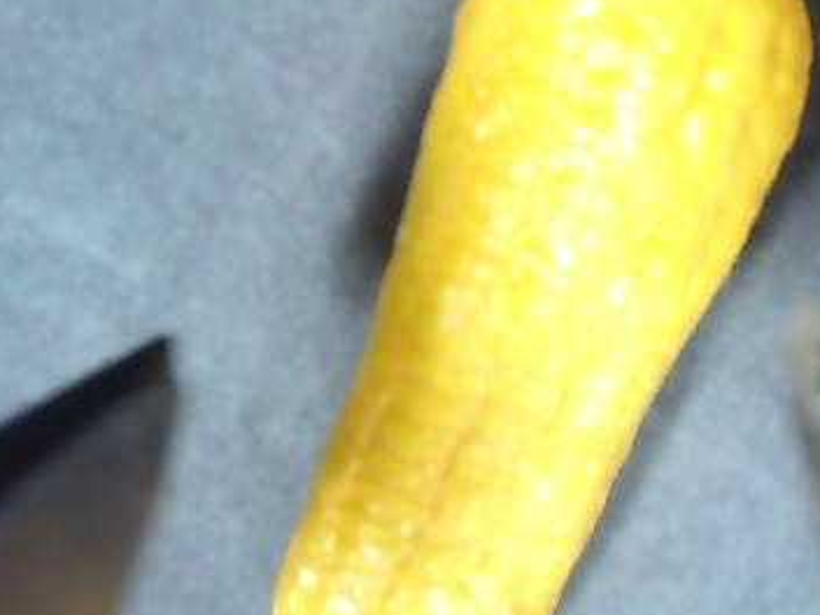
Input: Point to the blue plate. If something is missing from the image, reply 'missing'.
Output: missing
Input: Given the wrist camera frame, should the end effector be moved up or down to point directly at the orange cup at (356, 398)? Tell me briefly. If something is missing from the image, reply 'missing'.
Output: missing
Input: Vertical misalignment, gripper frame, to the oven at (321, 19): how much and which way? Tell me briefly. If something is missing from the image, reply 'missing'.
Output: missing
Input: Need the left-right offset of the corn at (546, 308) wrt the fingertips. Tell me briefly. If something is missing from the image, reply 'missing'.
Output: 0.6 cm right, approximately.
